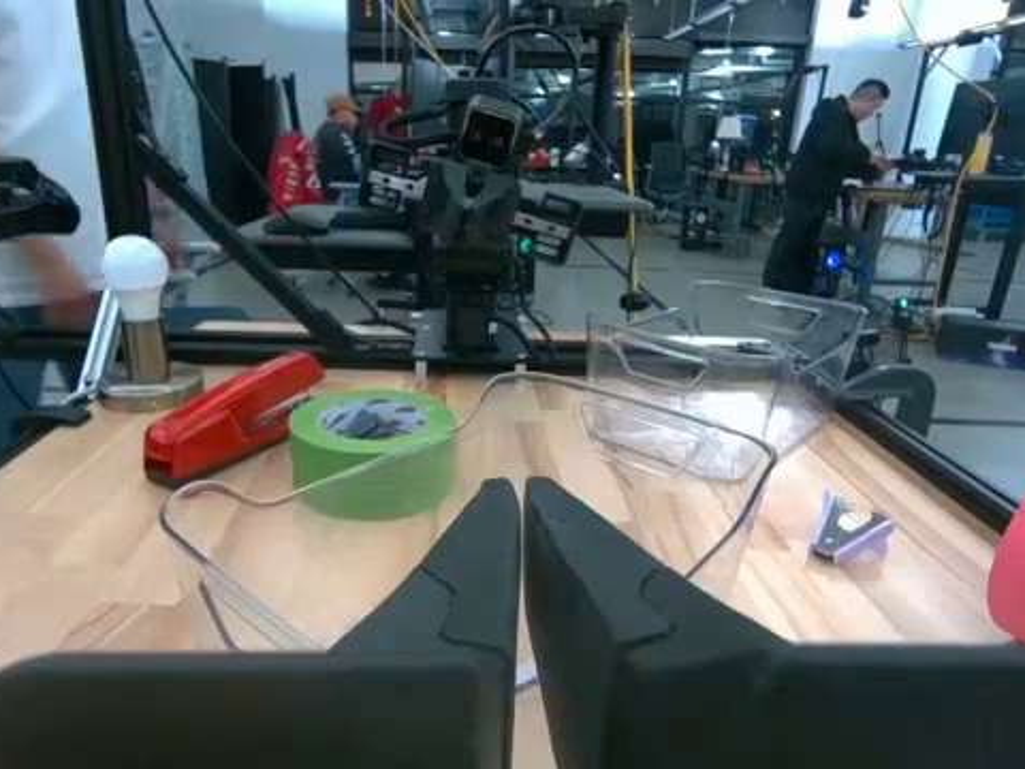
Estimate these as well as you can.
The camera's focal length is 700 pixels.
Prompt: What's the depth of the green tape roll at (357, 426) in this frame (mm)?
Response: around 504 mm

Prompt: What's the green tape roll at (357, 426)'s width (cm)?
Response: around 11.4 cm

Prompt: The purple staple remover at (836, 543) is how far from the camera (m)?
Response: around 0.437 m

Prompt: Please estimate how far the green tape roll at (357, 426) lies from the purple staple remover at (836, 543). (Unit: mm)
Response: around 327 mm

